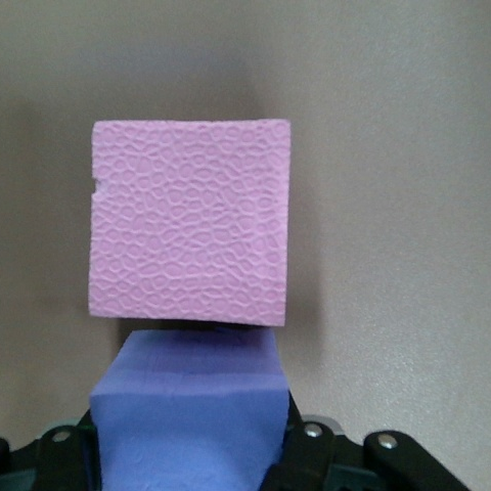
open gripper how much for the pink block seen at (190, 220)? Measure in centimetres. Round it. roughly 6 centimetres
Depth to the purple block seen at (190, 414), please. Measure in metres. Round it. roughly 0.12 metres
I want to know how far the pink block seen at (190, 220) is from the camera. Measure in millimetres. roughly 118 millimetres
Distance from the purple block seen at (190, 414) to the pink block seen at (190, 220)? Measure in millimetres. roughly 58 millimetres
